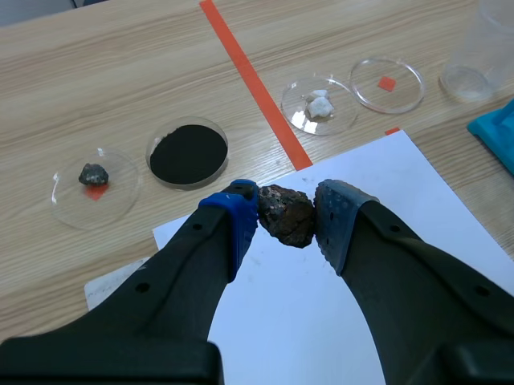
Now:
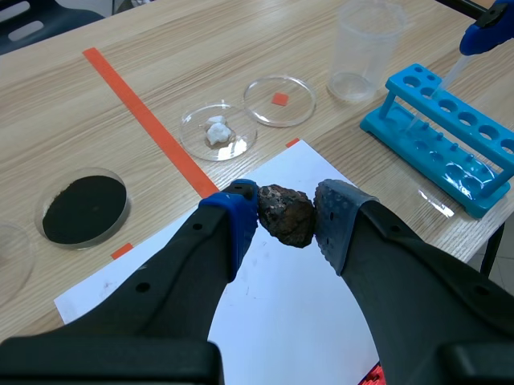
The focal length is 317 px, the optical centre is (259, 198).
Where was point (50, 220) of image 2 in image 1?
[156, 158]
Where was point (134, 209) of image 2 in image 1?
[231, 164]
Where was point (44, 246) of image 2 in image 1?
[149, 180]
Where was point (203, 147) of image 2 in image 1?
[302, 118]
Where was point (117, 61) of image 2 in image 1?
[231, 17]
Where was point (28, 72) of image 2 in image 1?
[149, 16]
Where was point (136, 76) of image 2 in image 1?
[247, 35]
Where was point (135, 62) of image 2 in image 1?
[247, 21]
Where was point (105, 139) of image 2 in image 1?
[211, 93]
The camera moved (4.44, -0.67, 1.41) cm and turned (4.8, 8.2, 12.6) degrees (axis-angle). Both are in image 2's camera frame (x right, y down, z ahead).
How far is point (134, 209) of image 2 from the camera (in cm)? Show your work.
Same point in image 1: (231, 164)
Lens distortion: small
Without the rotation = (231, 164) rotated by (-4.8, -8.2, -12.6) degrees = (181, 202)
Parallax in x = 181 - 134 = 47 px
Pixels from centre = 181 - 259 = -78 px
Depth = (focal length * move right - pixels from centre * move ahead) / parallax = (317 * 4.44 - (-78) * 1.41) / 47 = (1407.48 - (-109.98)) / 47 = 1517.46 / 47 = 32.3 cm
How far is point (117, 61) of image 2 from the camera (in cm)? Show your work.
Same point in image 1: (231, 17)
Lens distortion: small
Without the rotation = (231, 17) rotated by (-4.8, -8.2, -12.6) degrees = (151, 61)
Parallax in x = 151 - 117 = 34 px
Pixels from centre = 151 - 259 = -108 px
Depth = (focal length * move right - pixels from centre * move ahead) / parallax = (317 * 4.44 - (-108) * 1.41) / 34 = (1407.48 - (-152.28)) / 34 = 1559.76 / 34 = 45.9 cm
